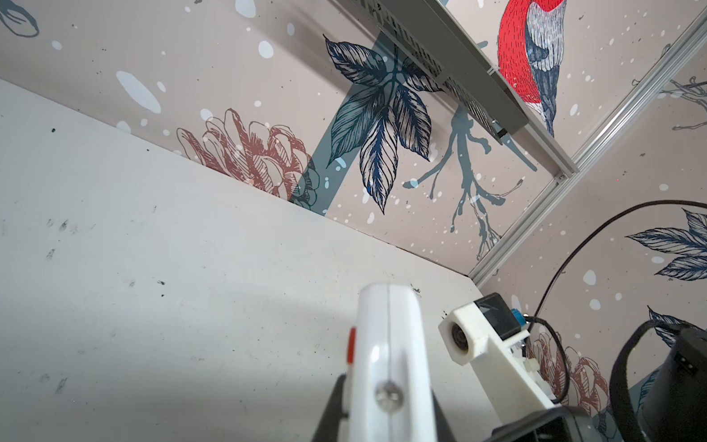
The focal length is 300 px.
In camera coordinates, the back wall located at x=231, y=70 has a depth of 50.3 centimetres.
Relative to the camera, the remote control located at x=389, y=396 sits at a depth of 6.3 centimetres.
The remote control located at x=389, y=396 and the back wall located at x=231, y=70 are 55.0 centimetres apart.
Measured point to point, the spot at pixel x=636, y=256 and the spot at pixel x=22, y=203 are 100.9 centimetres apart.
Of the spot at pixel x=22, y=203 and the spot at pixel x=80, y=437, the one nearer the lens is the spot at pixel x=80, y=437.
